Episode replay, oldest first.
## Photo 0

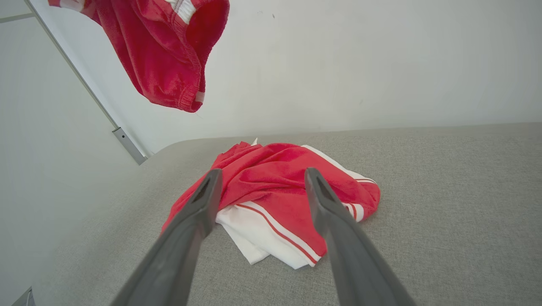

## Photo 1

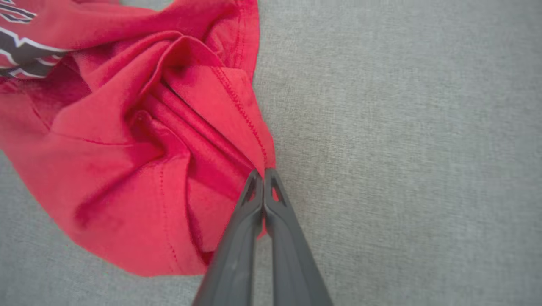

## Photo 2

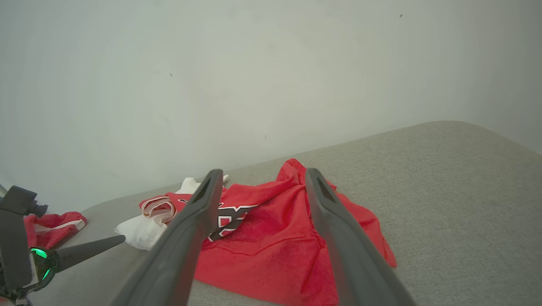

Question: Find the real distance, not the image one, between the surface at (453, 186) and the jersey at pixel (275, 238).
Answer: 0.240 m.

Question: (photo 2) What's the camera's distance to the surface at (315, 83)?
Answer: 0.520 m.

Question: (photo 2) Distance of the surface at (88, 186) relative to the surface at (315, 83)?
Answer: 0.886 m.

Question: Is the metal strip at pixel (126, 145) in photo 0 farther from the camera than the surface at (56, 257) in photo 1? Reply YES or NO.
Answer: YES.

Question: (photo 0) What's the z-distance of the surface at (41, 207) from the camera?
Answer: 0.726 m.

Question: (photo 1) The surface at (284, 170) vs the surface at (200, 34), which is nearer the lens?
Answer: The surface at (284, 170).

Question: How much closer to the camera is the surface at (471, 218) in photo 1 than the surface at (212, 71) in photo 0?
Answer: 0.527 m.

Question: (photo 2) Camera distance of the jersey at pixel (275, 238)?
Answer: 0.230 m.

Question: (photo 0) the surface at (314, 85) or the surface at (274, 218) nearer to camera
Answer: The surface at (274, 218).

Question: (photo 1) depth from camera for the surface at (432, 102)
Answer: 0.137 m.

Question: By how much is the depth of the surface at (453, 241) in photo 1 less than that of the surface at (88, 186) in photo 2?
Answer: 0.647 m.

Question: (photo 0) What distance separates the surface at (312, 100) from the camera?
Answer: 0.570 m.

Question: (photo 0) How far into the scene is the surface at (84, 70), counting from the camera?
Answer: 0.866 m.

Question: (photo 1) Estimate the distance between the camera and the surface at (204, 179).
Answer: 0.120 m.

